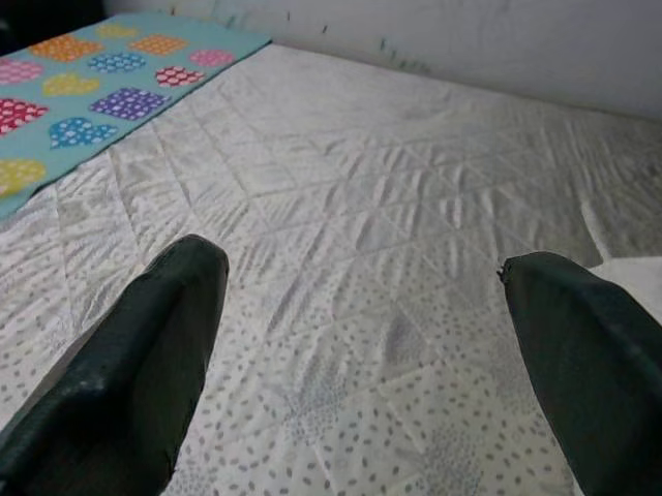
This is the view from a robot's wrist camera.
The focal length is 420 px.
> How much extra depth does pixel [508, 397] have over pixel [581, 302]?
0.428 meters
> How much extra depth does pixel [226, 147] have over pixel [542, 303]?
0.763 meters
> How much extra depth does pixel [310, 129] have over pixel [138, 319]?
0.877 meters
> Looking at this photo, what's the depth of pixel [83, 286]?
0.556 meters
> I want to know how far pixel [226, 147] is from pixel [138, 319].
0.835 meters
